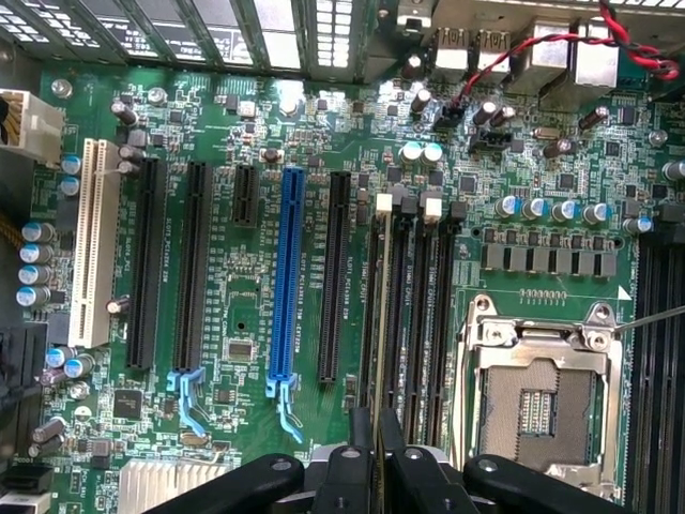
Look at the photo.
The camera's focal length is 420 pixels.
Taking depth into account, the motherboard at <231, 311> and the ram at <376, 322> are 6 cm apart.
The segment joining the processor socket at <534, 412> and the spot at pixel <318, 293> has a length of 11 cm.
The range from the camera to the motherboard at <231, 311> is 19 cm.
